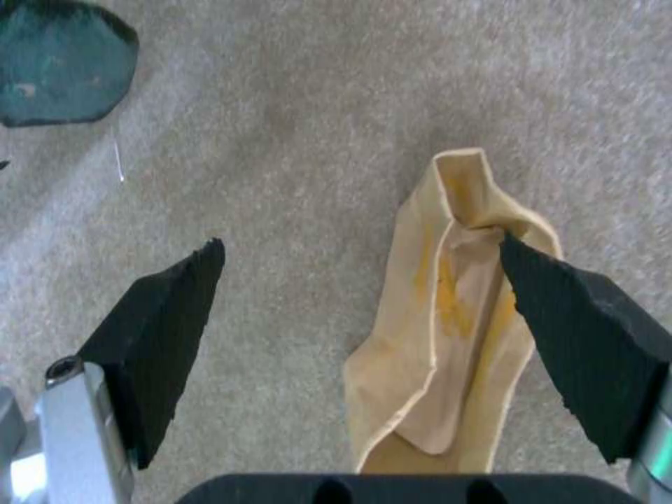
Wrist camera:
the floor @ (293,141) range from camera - 31.5 cm
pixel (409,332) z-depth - 24.5 cm
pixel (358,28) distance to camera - 30.3 cm
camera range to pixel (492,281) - 25.1 cm
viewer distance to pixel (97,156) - 36.5 cm
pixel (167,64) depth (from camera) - 34.9 cm
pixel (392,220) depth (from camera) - 28.9 cm
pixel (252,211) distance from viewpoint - 32.0 cm
